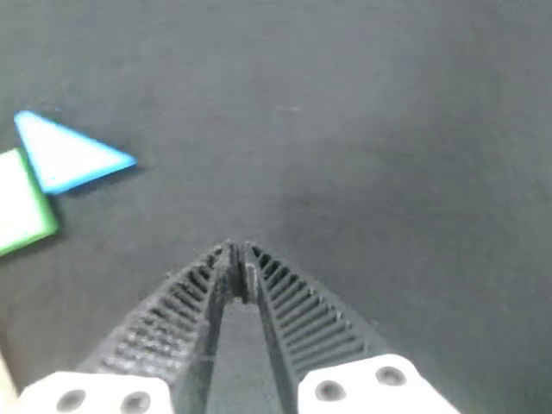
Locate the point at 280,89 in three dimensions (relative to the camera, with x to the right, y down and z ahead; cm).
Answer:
(0.4, -4.8, 16.7)

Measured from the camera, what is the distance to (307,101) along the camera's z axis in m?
0.166

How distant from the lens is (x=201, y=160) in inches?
6.45

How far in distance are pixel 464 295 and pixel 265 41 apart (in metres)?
0.133

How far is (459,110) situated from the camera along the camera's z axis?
0.165m

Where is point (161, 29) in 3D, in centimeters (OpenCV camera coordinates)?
(-4.7, -7.4, 17.0)

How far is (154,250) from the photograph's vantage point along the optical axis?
0.525ft

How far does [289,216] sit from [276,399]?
0.236 feet

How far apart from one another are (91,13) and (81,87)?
34mm

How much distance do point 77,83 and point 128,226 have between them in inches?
2.58

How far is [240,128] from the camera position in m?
0.165

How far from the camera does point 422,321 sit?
0.511ft

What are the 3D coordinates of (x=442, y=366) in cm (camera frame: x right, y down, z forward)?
(6.7, 6.5, 15.4)

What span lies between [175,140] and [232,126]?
25 mm

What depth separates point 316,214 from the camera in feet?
0.528

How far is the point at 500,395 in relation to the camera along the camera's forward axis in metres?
0.153

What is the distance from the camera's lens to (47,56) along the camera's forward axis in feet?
0.556

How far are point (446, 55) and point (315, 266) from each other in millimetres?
105
